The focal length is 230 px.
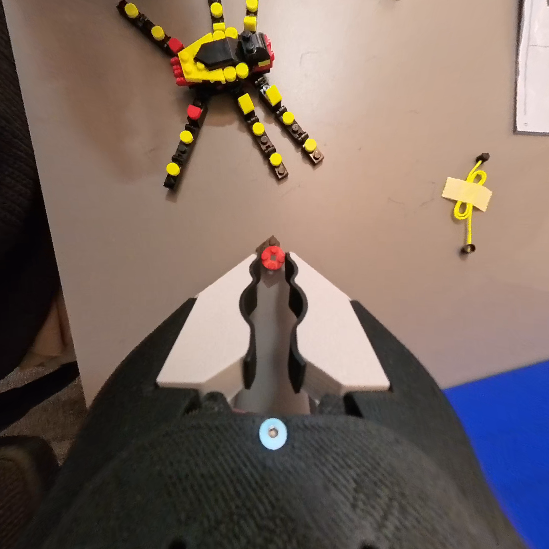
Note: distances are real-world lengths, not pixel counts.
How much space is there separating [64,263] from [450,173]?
0.285 metres

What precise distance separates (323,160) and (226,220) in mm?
83

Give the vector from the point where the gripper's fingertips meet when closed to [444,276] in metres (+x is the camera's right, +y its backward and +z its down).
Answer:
(0.124, -0.016, 0.016)

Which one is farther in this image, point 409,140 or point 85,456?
point 409,140

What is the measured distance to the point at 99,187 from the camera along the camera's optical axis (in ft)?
0.534

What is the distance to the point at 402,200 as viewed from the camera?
16.9 cm

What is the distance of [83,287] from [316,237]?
168mm

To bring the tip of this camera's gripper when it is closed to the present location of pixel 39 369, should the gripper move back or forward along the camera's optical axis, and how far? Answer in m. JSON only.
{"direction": "forward", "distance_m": 0.233}

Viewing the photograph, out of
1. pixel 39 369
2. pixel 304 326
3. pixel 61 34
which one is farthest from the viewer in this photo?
pixel 39 369

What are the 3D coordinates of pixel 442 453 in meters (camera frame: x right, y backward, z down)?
(0.037, -0.050, 0.039)

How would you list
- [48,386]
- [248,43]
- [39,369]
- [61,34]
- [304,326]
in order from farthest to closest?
[39,369], [48,386], [61,34], [248,43], [304,326]

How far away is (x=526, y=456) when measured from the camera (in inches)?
3.71

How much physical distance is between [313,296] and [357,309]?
0.018 m

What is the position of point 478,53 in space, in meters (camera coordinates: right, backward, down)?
(0.151, -0.171, -0.165)

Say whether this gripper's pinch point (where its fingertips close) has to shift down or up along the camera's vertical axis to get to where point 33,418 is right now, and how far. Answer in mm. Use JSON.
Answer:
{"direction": "down", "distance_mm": 532}

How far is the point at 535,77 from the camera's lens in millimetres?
170

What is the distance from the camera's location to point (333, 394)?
6.0 cm

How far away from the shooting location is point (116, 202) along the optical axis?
163 mm

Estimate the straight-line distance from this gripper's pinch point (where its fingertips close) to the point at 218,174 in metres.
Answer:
0.071

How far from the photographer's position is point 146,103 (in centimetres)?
16.4

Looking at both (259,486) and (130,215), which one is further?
(130,215)

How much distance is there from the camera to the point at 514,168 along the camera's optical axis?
0.561 ft

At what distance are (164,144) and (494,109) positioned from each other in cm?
24.4

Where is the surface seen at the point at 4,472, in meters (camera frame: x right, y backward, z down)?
(-0.132, -0.113, 0.097)

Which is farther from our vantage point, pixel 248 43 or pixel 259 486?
pixel 248 43

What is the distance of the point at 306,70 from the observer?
0.168 m

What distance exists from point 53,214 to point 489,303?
1.047 ft
